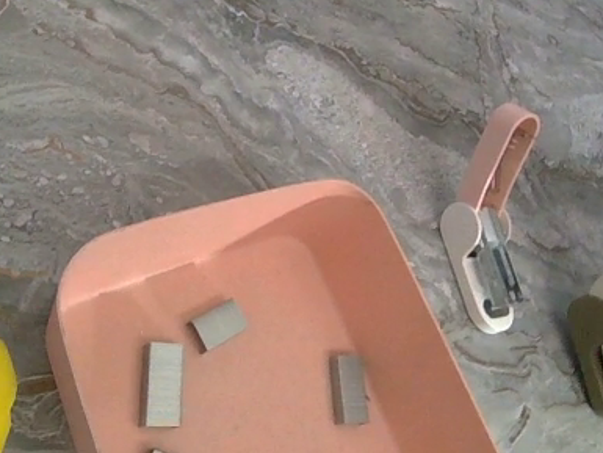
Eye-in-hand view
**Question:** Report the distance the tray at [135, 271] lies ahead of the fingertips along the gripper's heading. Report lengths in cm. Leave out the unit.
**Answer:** 10.7

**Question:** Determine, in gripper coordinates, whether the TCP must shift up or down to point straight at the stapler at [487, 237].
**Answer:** down

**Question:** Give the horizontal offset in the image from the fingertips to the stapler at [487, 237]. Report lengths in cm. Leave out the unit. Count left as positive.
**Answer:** -8.9

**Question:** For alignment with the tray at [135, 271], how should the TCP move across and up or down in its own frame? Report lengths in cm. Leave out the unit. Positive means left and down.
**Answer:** 6.3, 6.3

